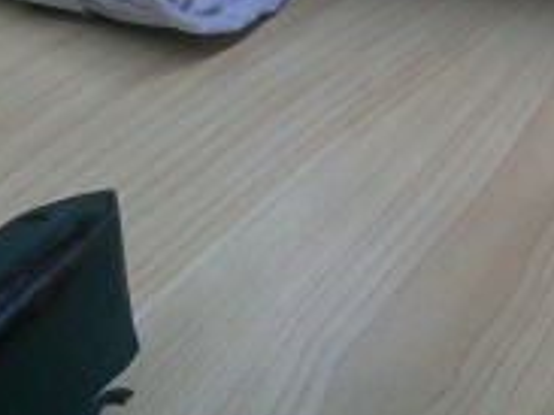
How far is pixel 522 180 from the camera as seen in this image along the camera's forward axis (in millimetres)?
173

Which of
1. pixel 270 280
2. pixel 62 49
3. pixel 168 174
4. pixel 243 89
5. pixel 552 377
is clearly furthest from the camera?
pixel 62 49

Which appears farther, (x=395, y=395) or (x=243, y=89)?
(x=243, y=89)

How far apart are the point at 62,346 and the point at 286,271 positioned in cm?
8.3

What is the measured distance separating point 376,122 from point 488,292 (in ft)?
0.223

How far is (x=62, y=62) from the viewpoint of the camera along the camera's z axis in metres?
0.227

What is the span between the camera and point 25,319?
0.072 metres

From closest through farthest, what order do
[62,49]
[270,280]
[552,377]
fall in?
[552,377], [270,280], [62,49]

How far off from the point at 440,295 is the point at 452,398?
0.026 metres

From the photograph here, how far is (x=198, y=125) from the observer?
19.9cm

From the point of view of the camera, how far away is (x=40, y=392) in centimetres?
7.5

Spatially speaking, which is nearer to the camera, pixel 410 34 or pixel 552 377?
pixel 552 377

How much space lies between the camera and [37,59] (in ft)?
0.752

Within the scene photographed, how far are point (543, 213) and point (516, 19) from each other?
100 mm

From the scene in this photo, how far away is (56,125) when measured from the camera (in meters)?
0.203

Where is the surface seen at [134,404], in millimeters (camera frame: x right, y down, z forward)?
(-27, 39, 136)

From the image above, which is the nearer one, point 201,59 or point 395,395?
point 395,395

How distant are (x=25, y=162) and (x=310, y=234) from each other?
8.3 centimetres

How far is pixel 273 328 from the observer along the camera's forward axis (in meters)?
0.146

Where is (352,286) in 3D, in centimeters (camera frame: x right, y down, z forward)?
(1.8, 1.8, 15.3)

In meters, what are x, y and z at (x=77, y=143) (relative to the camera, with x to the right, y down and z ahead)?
(-0.055, -0.018, 0.196)

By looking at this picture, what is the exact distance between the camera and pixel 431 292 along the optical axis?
0.149 meters

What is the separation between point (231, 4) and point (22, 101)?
7.2cm
